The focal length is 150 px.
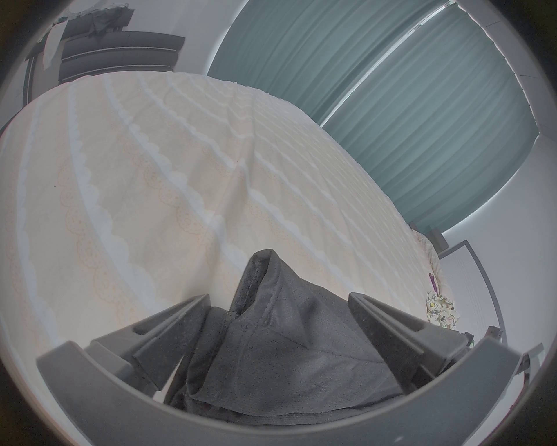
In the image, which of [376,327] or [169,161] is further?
[169,161]

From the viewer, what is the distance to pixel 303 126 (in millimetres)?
607

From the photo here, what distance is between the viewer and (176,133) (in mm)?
157

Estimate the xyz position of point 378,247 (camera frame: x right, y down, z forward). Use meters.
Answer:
(0.246, 0.059, 0.327)

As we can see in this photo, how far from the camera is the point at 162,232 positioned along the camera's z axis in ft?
0.316

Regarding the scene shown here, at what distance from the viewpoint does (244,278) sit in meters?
0.116

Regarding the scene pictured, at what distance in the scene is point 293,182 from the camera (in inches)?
9.63

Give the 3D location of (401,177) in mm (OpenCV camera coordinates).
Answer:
(1188, -440, 1177)

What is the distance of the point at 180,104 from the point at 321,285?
1.205 ft

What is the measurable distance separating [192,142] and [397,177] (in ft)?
5.467

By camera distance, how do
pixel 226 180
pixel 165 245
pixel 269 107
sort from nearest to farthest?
pixel 165 245, pixel 226 180, pixel 269 107

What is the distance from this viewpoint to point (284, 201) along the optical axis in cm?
20.2

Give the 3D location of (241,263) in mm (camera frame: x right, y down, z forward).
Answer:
(-31, 34, 122)

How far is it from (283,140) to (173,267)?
34.7 cm

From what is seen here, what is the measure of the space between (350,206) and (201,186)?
330mm

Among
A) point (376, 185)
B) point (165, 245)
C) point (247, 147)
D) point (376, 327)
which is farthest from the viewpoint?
point (376, 185)

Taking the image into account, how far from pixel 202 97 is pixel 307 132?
1.433 feet

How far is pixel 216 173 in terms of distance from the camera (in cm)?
15.9

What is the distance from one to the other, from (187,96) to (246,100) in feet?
0.670

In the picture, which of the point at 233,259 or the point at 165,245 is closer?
the point at 165,245

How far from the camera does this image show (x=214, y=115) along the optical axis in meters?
0.233

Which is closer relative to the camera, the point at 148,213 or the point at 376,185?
the point at 148,213

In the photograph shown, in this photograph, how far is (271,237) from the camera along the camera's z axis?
0.513 ft
